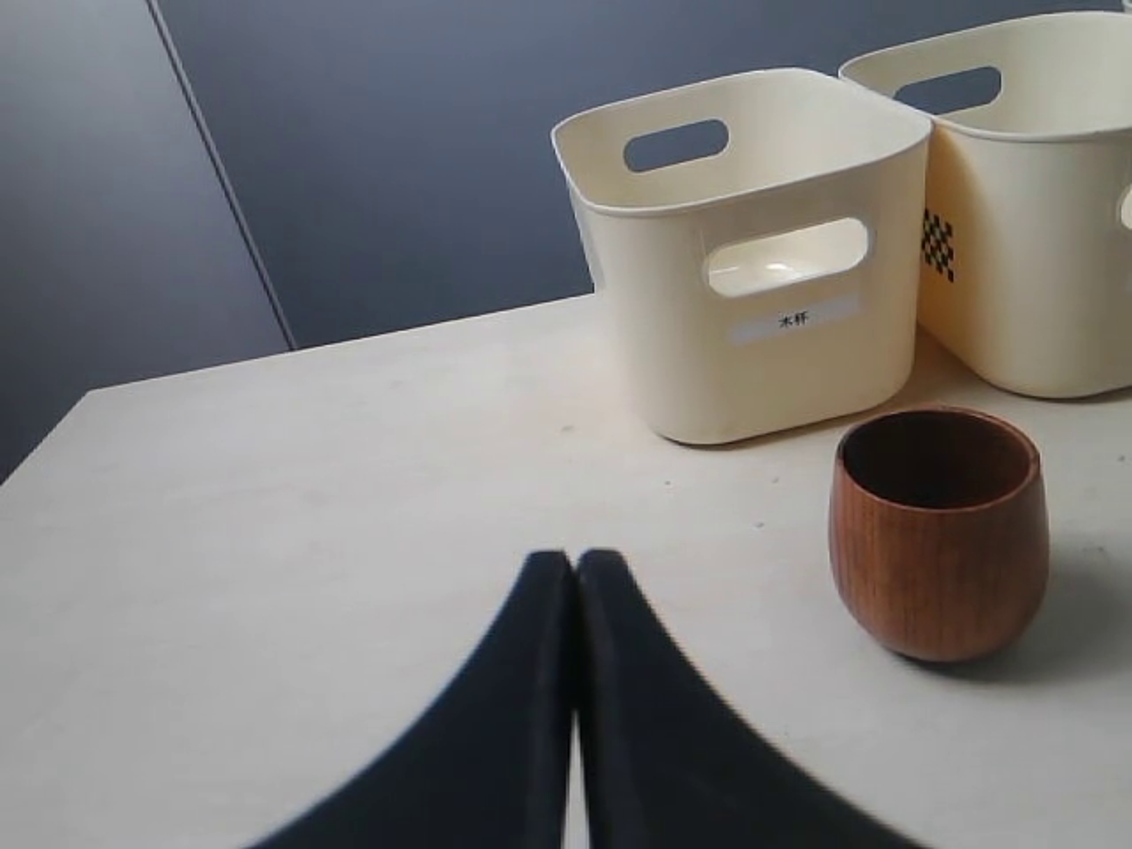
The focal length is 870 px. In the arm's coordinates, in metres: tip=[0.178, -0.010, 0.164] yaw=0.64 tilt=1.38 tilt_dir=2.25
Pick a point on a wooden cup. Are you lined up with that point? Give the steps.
Wooden cup: pixel (936, 531)
Going straight down, the gripper lands: below the image
Error right in the image ≈ 0.107 m
Error up in the image ≈ 0.149 m
Image right, in the arm's axes = (cos(yaw), sin(yaw)) = (cos(0.64), sin(0.64)) = (0.802, 0.597)
Image up, in the arm's axes = (-sin(yaw), cos(yaw)) = (-0.597, 0.802)
Move = error right * image right + error up * image up = 0.107 * (0.802, 0.597) + 0.149 * (-0.597, 0.802) = (-0.003, 0.183) m
Target = tip + move = (0.178, -0.010) + (-0.003, 0.183) = (0.175, 0.173) m
Length of the move = sqrt((-0.003)^2 + 0.183^2) = 0.183 m
Lined up (within 0.02 m)? 0.183 >= 0.02, so no
